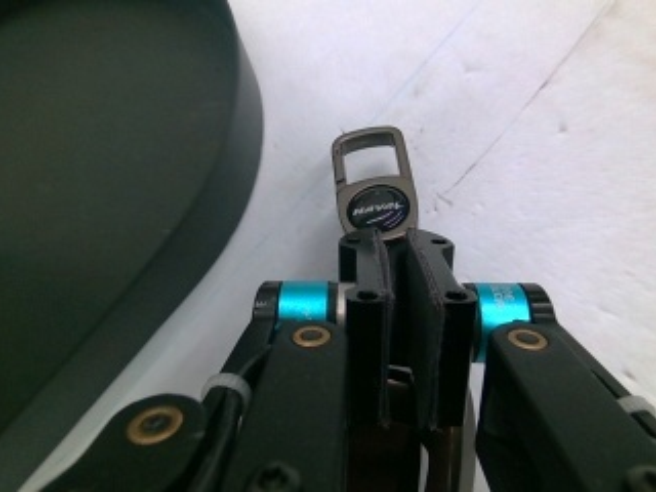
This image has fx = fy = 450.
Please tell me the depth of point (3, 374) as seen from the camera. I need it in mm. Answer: 138
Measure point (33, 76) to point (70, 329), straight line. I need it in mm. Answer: 94
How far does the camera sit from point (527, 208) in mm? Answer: 136
